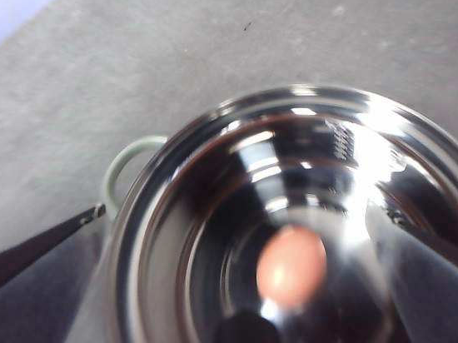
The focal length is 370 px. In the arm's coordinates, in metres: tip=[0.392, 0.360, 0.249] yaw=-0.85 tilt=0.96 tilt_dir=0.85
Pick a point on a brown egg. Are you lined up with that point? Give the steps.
Brown egg: at (291, 266)
Spot straight below the gripper: (275, 298)
Error right in the picture ~ 0.012 m
Error up in the picture ~ 0.019 m
Picture right, in the arm's axes = (cos(yaw), sin(yaw)) = (cos(-0.85), sin(-0.85)) = (0.660, -0.751)
Picture up, in the arm's axes = (-sin(yaw), cos(yaw)) = (0.751, 0.660)
Move = error right * picture right + error up * picture up = 0.012 * (0.660, -0.751) + 0.019 * (0.751, 0.660) = (0.022, 0.004) m
New position = tip + move = (0.392, 0.360) + (0.022, 0.004) = (0.414, 0.364) m
Length of the move = sqrt(0.022**2 + 0.004**2) = 0.022 m
Lined up (within 0.02 m)? 0.022 >= 0.02, so no
